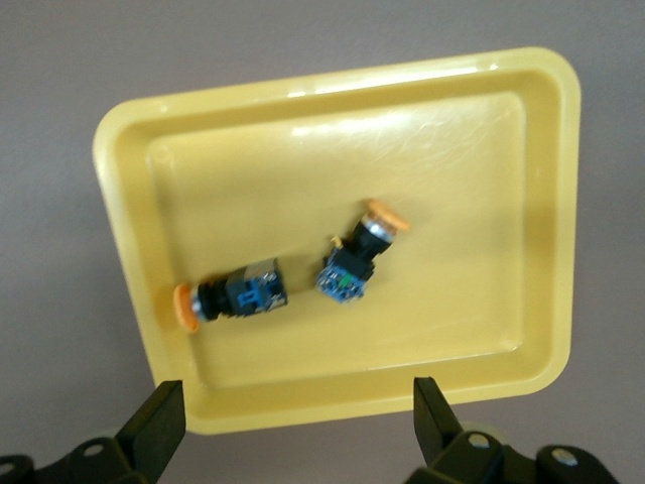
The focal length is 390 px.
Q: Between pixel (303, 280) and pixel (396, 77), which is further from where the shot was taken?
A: pixel (303, 280)
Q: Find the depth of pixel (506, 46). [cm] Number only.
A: 27.5
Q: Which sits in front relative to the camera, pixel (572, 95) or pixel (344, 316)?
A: pixel (572, 95)
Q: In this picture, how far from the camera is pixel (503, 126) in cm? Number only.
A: 29.0
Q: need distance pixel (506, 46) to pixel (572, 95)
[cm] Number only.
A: 5.7
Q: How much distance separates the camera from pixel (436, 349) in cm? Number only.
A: 33.7
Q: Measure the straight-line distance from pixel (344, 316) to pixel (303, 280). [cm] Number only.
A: 4.6
